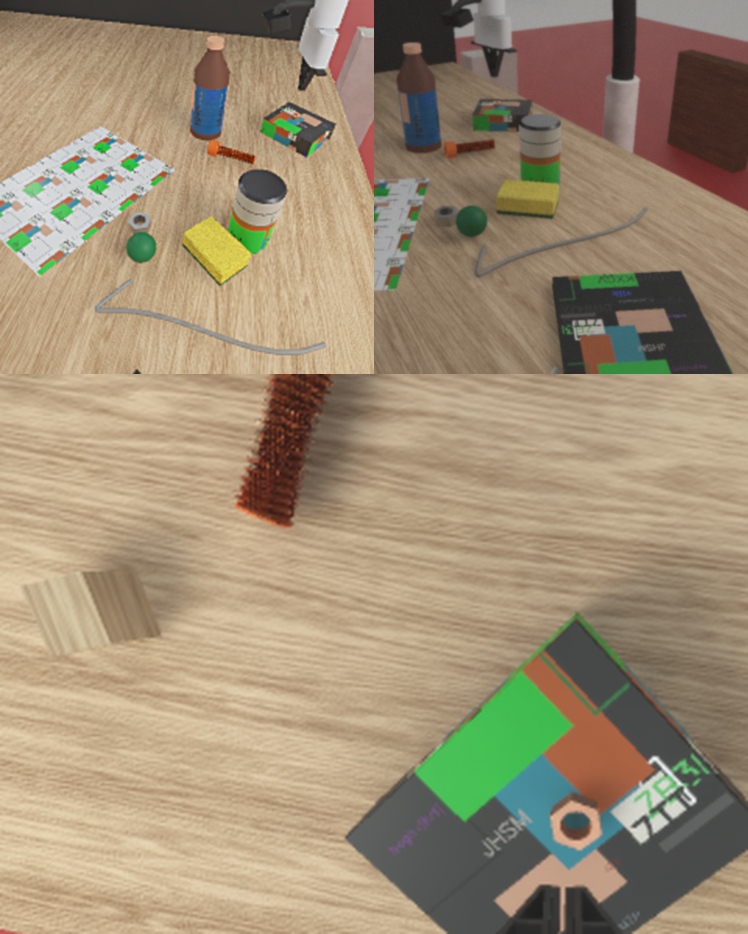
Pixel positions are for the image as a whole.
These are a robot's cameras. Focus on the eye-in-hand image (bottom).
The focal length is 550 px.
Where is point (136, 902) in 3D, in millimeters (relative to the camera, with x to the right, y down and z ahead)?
(-107, 125, 300)

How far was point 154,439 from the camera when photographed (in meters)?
0.26

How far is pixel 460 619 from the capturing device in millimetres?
221

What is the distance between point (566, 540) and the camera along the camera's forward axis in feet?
0.66

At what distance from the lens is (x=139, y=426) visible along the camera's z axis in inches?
10.12

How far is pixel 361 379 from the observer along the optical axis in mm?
223

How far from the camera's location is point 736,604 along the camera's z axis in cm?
18.0

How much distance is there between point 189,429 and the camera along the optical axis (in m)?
0.25

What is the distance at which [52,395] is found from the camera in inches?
10.54
